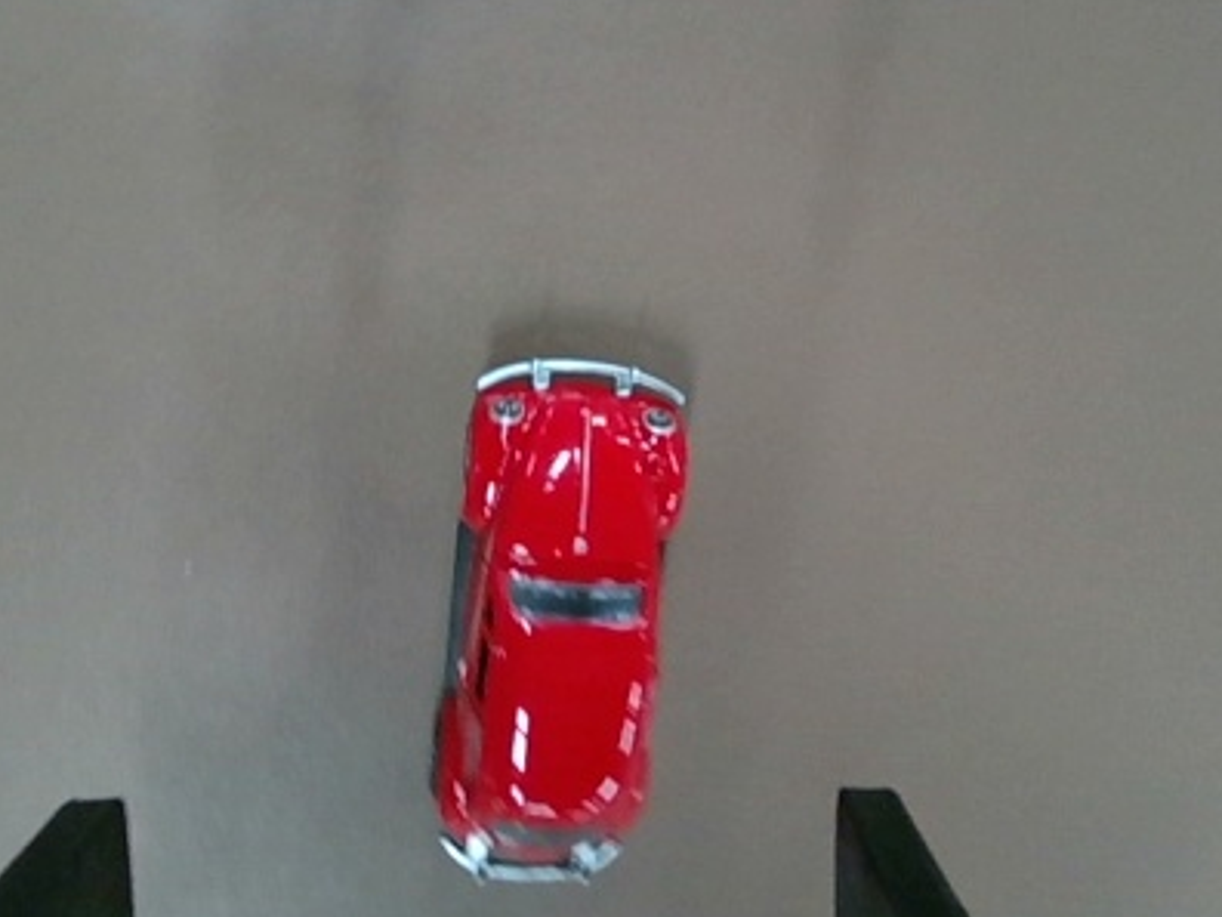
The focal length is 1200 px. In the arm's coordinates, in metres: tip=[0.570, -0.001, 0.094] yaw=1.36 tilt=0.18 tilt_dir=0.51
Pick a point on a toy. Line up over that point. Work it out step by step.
Toy: pixel (572, 498)
Going straight down, the gripper lands at: (467, 593)
Gap right in the image ~ 0.020 m
Gap up in the image ~ 0.022 m
Image right, in the arm's axes = (cos(yaw), sin(yaw)) = (cos(1.36), sin(1.36)) = (0.209, 0.978)
Image up, in the arm's axes = (-sin(yaw), cos(yaw)) = (-0.978, 0.209)
Move = gap right * image right + gap up * image up = 0.020 * (0.209, 0.978) + 0.022 * (-0.978, 0.209) = (-0.017, 0.024) m
Goal = tip + move = (0.570, -0.001) + (-0.017, 0.024) = (0.553, 0.023) m
Length of the move = sqrt((-0.017)**2 + 0.024**2) = 0.029 m
Lined up to begin with (within 0.02 m)? 0.029 >= 0.02, so no
